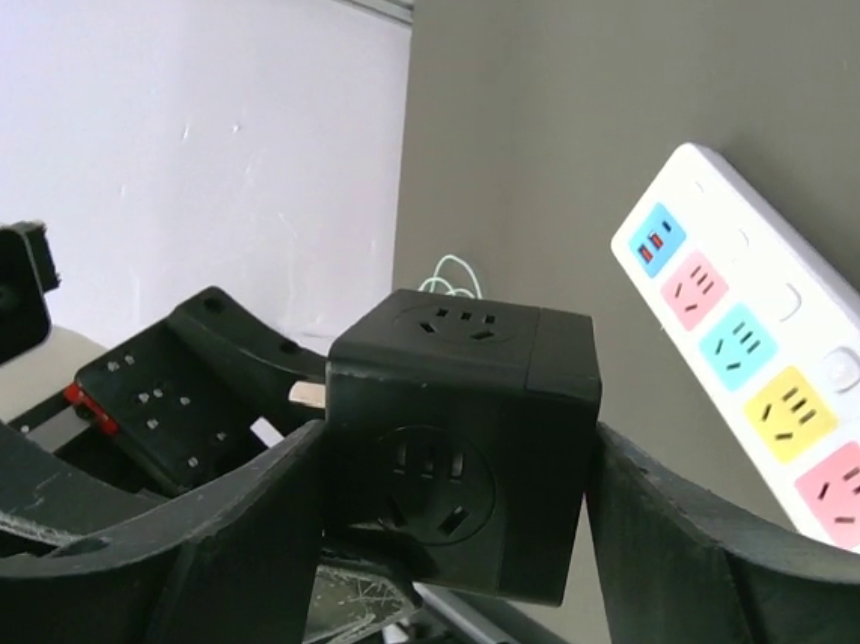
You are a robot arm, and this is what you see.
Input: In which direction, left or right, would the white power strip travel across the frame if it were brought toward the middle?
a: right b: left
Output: b
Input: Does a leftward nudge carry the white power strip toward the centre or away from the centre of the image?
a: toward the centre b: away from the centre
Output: a
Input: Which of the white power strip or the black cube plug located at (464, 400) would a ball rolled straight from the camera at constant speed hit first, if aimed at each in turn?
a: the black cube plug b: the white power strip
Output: a
